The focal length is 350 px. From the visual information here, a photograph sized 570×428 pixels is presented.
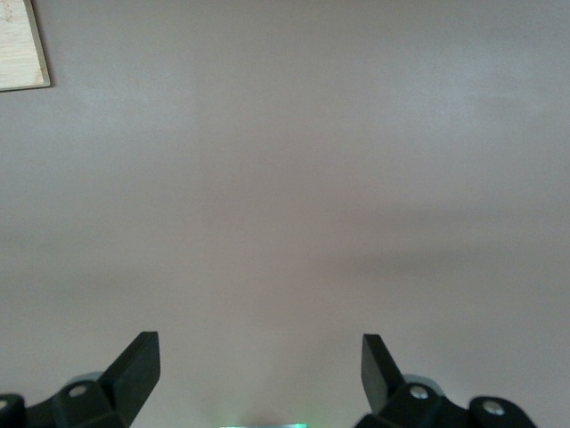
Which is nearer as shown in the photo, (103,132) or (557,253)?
(103,132)

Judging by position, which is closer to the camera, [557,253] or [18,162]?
[18,162]

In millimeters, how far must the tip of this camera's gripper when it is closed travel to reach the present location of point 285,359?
532

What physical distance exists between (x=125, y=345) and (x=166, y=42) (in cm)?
52.8

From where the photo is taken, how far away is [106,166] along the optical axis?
1.837ft

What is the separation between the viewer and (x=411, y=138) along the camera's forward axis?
1.875ft

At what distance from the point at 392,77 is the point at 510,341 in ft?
1.80

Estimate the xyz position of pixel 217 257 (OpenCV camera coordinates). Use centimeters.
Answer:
(-12.1, 7.3, 60.2)

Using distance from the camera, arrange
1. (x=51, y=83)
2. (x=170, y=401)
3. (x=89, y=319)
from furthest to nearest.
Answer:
(x=170, y=401)
(x=89, y=319)
(x=51, y=83)

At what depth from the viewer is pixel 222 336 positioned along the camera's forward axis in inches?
24.99

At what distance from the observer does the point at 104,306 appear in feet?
2.01

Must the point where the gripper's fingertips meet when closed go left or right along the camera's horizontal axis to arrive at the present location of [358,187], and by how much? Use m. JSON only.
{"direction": "right", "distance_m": 0.132}

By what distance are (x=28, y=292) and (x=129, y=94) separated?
390mm

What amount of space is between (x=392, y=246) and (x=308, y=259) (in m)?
0.15

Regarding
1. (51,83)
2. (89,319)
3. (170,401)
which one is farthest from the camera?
(170,401)

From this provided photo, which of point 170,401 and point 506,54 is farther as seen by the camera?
point 170,401

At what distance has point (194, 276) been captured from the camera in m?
0.61

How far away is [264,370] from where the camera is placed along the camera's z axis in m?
0.65

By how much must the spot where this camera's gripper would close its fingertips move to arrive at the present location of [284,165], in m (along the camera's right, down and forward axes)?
(0.006, -0.142, 0.409)

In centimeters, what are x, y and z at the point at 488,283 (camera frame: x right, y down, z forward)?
(37.3, 12.5, 63.4)

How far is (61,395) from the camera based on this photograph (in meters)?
0.11

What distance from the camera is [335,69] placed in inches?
21.36

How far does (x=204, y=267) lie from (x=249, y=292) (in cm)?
9.2

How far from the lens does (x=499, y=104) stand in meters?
0.56

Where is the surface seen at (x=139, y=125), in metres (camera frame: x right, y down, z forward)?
(-0.236, -0.144, 0.548)

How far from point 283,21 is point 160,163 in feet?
0.97

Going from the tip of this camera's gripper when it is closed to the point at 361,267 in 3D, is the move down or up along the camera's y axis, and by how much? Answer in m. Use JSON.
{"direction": "down", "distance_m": 0.034}
